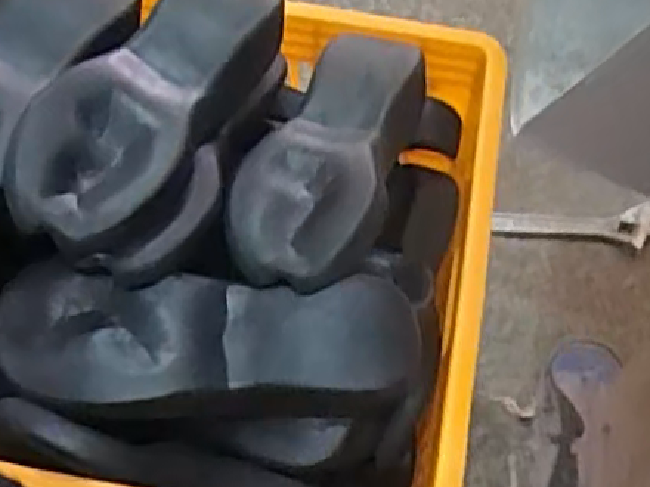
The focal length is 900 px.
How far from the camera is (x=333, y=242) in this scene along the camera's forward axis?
61.2 centimetres

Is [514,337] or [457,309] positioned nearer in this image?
[457,309]

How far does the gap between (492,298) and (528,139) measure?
0.467 meters

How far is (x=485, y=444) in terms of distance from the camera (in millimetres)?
1045

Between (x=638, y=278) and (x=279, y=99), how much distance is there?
59.7 cm

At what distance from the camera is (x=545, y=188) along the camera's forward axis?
121.0 cm

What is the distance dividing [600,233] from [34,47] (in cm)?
80.1

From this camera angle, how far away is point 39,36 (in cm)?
67.2

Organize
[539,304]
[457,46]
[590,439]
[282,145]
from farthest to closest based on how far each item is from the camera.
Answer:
[539,304] > [590,439] > [457,46] > [282,145]

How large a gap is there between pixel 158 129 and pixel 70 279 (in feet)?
0.394

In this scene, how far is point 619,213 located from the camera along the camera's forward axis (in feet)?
3.932

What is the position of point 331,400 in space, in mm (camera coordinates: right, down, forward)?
(4, 106, 609)

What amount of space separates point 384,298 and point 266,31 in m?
0.243

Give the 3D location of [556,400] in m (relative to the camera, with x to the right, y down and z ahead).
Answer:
(0.271, 0.184, 1.056)

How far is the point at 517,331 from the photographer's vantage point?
1.115 metres

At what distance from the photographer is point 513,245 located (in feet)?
3.869

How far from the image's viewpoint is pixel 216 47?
0.692 meters

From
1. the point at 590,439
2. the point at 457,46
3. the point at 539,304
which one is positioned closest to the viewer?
the point at 457,46

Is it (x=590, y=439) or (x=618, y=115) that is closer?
(x=618, y=115)

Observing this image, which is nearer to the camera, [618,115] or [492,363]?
[618,115]

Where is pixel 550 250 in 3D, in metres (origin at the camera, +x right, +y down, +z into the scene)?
(0.296, 0.009, 1.186)

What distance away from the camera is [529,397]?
3.495 feet

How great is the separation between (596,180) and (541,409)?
1.085ft
